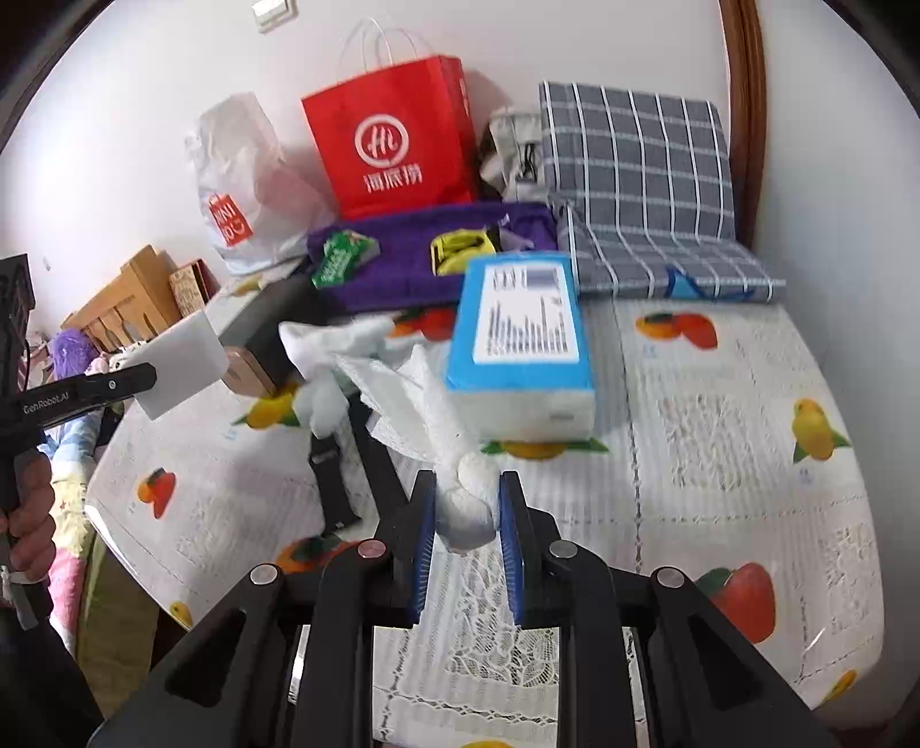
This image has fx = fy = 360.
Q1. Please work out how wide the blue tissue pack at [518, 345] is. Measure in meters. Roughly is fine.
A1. Around 0.09 meters, I'd say.

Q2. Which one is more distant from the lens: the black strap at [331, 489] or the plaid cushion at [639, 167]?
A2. My answer is the plaid cushion.

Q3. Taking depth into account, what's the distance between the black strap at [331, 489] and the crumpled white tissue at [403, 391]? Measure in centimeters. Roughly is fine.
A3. Roughly 12 centimeters.

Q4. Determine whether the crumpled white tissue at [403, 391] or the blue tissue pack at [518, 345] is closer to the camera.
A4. The closer one is the crumpled white tissue.

